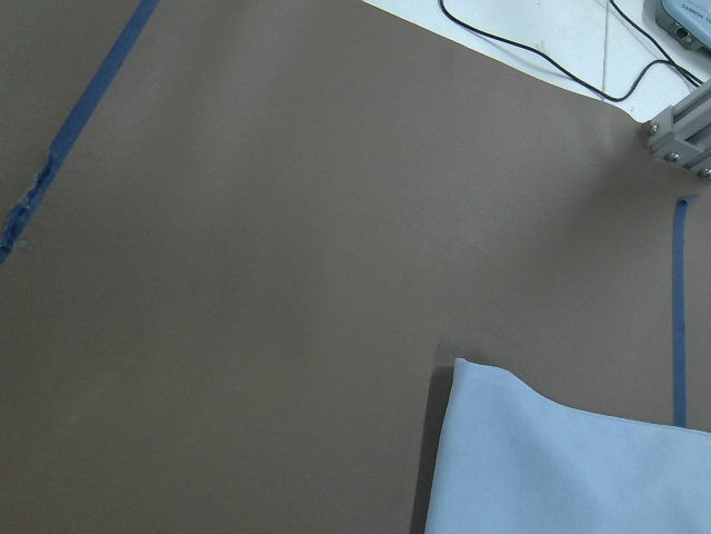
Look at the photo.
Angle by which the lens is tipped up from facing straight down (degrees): 26°
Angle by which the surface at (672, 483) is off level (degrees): 1°
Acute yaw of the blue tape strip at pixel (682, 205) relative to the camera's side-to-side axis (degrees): 73°
